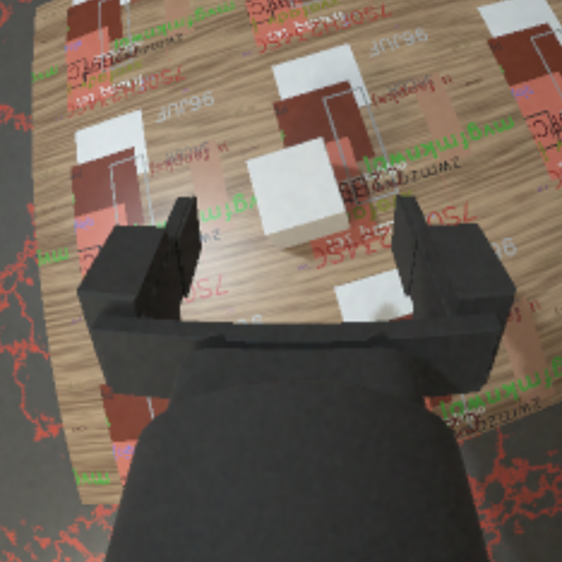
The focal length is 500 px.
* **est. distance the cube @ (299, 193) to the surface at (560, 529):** 25.8 cm.
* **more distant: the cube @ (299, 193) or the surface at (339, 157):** The surface at (339, 157).
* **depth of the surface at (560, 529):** 25.0 cm.
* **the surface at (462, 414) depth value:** 27.0 cm.
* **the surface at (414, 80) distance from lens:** 29.5 cm.
